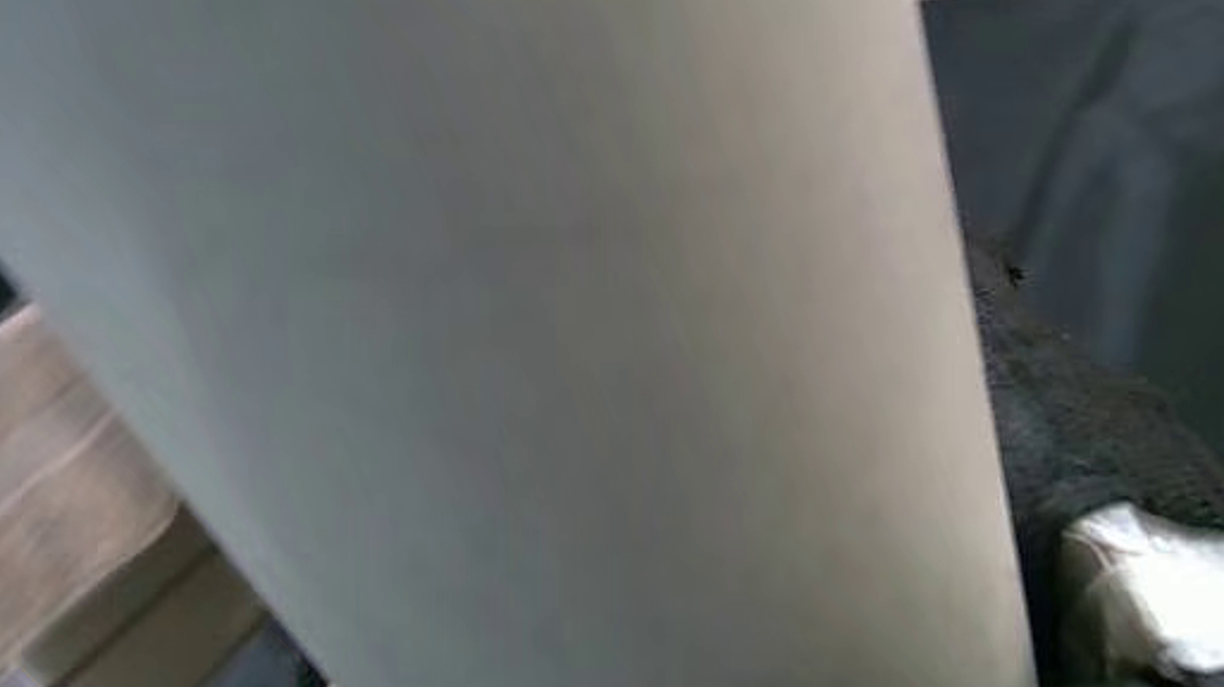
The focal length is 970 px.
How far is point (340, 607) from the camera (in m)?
0.065
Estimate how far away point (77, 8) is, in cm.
4.4
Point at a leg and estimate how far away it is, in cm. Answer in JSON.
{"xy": [511, 227], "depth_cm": 4.9}
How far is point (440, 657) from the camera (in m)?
0.065
